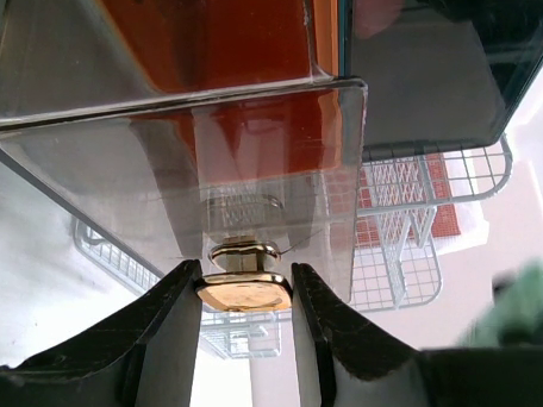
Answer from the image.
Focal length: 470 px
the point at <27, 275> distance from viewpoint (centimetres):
21.0
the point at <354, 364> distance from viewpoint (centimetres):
6.7
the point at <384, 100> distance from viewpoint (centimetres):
23.2
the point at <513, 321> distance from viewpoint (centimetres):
16.7
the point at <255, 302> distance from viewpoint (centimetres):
14.9
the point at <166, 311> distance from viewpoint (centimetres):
10.1
